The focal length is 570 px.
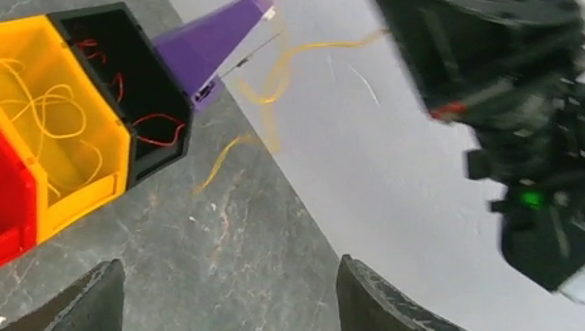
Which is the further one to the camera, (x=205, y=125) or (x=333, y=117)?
(x=333, y=117)

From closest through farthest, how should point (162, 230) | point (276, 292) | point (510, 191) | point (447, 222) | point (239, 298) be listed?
point (510, 191) → point (162, 230) → point (239, 298) → point (276, 292) → point (447, 222)

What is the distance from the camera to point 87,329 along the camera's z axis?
0.11m

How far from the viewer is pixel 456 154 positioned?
81.6 centimetres

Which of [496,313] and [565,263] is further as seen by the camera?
[496,313]

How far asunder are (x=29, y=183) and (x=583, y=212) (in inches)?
16.31

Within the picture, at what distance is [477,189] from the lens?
82.0 cm

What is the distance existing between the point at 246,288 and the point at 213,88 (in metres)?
0.25

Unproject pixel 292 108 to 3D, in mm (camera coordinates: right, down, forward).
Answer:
(-3, -87, 886)

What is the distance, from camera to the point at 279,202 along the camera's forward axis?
0.82 m

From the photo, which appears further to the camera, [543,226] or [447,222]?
[447,222]

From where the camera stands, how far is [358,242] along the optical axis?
88.7 cm

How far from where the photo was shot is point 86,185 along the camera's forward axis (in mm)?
508

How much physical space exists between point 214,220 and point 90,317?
1.944ft

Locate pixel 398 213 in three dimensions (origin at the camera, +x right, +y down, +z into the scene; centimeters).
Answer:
(15.8, 7.4, 87.4)

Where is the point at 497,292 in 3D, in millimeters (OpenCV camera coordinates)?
(300, 188, 856)

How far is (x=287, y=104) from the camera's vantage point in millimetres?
886

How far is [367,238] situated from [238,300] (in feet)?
0.95

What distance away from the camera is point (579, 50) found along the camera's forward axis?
34.9 cm

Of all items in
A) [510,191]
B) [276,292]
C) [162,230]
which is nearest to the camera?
[510,191]

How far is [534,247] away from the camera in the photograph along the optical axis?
16.71 inches

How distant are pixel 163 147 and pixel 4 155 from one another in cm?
22.7

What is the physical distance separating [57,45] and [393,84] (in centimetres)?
46.8
